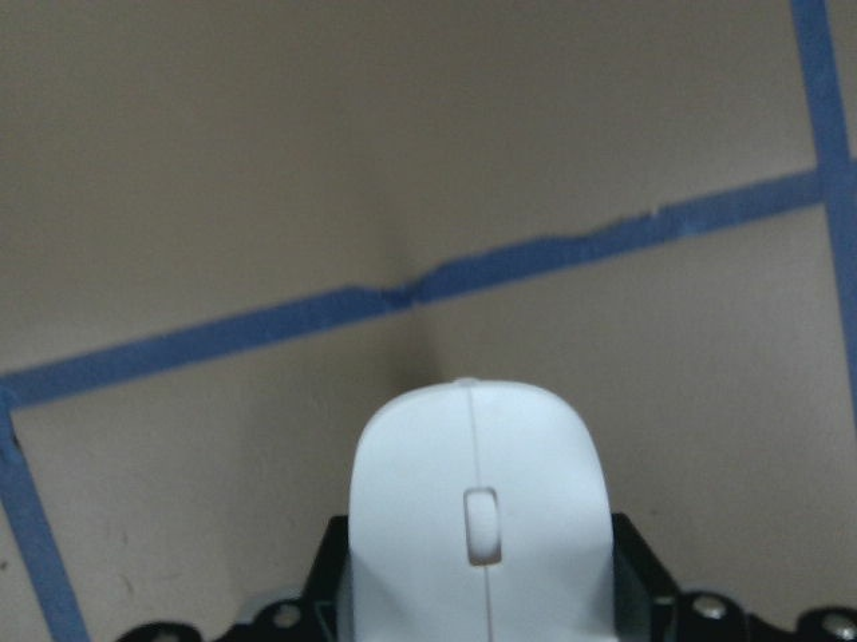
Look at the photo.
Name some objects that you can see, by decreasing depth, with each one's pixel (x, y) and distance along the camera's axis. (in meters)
blue tape: [837, 175]; 0.175 m
blue tape: [19, 496]; 0.170 m
blue tape: [327, 310]; 0.170 m

